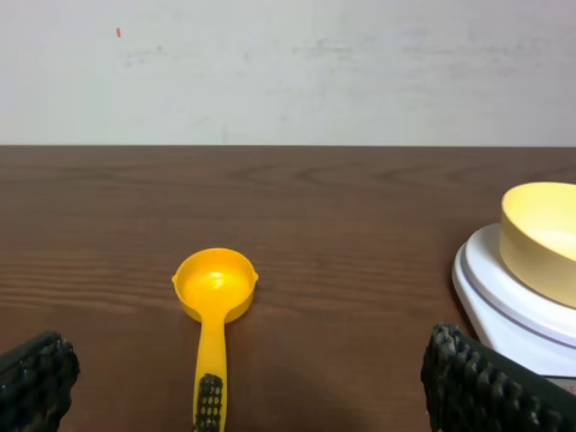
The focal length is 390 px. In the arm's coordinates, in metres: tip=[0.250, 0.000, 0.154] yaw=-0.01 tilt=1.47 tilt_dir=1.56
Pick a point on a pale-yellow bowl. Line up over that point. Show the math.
Pale-yellow bowl: pixel (567, 221)
Where the gripper would land: below the image
Offset right in the image ~ 0.270 m
Offset up in the image ~ 0.214 m
Image right, in the arm's axes = (cos(yaw), sin(yaw)) = (cos(-0.01), sin(-0.01)) = (1.000, -0.010)
Image up, in the arm's axes = (-sin(yaw), cos(yaw)) = (0.010, 1.000)
Move = offset right * image right + offset up * image up = 0.270 * (1.000, -0.010) + 0.214 * (0.010, 1.000) = (0.272, 0.211) m
New position = tip + move = (0.250, 0.000) + (0.272, 0.211) = (0.522, 0.211) m
Length of the move = sqrt(0.272**2 + 0.211**2) = 0.344 m
Lined up before the move (within 0.02 m)? 0.344 >= 0.02, so no
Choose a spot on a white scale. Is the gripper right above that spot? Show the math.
White scale: pixel (564, 341)
Where the gripper would land: below the image
Offset right in the image ~ 0.211 m
Offset up in the image ~ 0.112 m
Image right, in the arm's axes = (cos(yaw), sin(yaw)) = (cos(-0.01), sin(-0.01)) = (1.000, -0.010)
Image up, in the arm's axes = (-sin(yaw), cos(yaw)) = (0.010, 1.000)
Move = offset right * image right + offset up * image up = 0.211 * (1.000, -0.010) + 0.112 * (0.010, 1.000) = (0.212, 0.110) m
New position = tip + move = (0.250, 0.000) + (0.212, 0.110) = (0.462, 0.110) m
Length of the move = sqrt(0.212**2 + 0.110**2) = 0.239 m
Lined up (within 0.02 m)? 0.239 >= 0.02, so no
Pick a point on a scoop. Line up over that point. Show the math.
Scoop: pixel (215, 277)
Where the gripper would land: below the image
Offset right in the image ~ -0.030 m
Offset up in the image ~ 0.194 m
Image right, in the arm's axes = (cos(yaw), sin(yaw)) = (cos(-0.01), sin(-0.01)) = (1.000, -0.010)
Image up, in the arm's axes = (-sin(yaw), cos(yaw)) = (0.010, 1.000)
Move = offset right * image right + offset up * image up = -0.030 * (1.000, -0.010) + 0.194 * (0.010, 1.000) = (-0.028, 0.194) m
New position = tip + move = (0.250, 0.000) + (-0.028, 0.194) = (0.222, 0.194) m
Length of the move = sqrt((-0.028)**2 + 0.194**2) = 0.196 m
Lined up before the move (within 0.02 m)? 0.196 >= 0.02, so no
